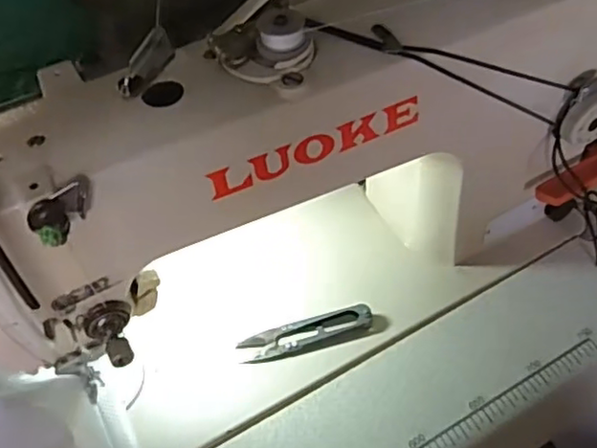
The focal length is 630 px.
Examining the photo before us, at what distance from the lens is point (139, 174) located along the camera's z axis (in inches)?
12.20

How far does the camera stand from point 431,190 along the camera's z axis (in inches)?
18.36

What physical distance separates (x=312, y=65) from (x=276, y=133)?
4.2 centimetres

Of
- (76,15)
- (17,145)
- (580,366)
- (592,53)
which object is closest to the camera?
(17,145)

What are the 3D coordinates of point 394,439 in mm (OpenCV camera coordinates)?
(65, 145, 425)

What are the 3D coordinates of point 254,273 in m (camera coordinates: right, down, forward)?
(-0.034, 0.040, 0.515)

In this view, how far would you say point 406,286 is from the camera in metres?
0.493

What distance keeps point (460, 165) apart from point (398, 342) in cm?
14.5

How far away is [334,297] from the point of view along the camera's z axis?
1.651ft

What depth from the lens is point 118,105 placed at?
32.2cm

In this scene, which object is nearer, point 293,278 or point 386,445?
point 386,445

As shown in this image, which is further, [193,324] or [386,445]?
[193,324]

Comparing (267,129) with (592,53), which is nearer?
(267,129)

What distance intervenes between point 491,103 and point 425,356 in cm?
19.4

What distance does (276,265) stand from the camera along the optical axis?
51.7 cm

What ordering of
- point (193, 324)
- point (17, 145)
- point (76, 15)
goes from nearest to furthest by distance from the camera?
point (17, 145) < point (193, 324) < point (76, 15)

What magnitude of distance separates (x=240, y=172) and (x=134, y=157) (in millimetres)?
55

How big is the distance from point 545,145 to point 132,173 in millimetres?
293

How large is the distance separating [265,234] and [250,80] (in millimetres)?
218

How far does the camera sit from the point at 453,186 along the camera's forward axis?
43.7 cm

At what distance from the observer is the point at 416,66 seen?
1.122ft

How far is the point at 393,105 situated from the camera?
350 millimetres

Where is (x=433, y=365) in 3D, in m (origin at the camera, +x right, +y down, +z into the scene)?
(0.101, 0.104, 0.462)
